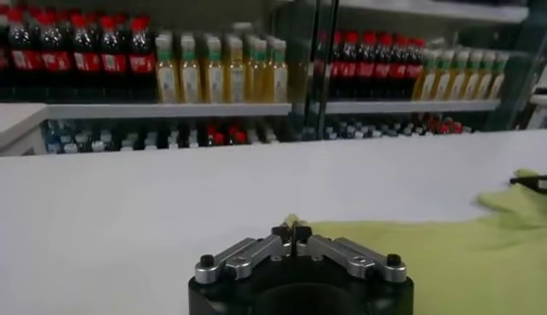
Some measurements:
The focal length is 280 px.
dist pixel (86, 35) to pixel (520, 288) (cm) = 99
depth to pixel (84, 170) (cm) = 35
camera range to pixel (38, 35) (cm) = 73
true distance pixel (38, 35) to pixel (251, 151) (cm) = 72
